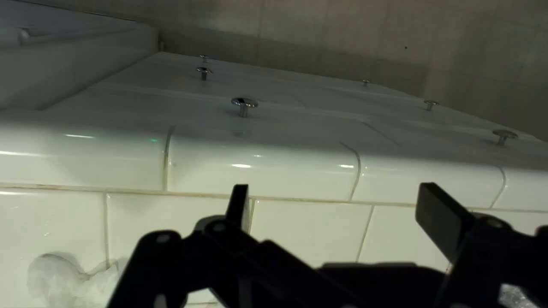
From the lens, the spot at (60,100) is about 0.308 meters away.
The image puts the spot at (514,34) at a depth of 1.253 meters.
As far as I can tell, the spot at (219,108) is 0.370 meters from the camera.
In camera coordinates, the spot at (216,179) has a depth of 0.245 meters.
